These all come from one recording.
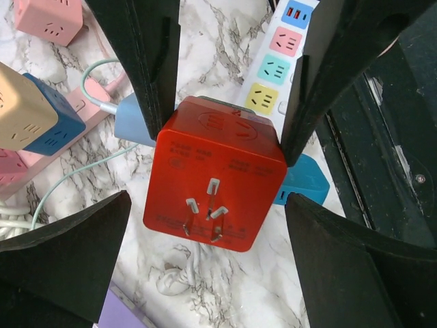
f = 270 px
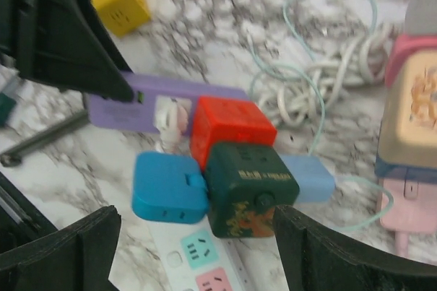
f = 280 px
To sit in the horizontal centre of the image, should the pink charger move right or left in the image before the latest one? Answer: right
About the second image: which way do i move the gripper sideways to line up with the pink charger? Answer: right
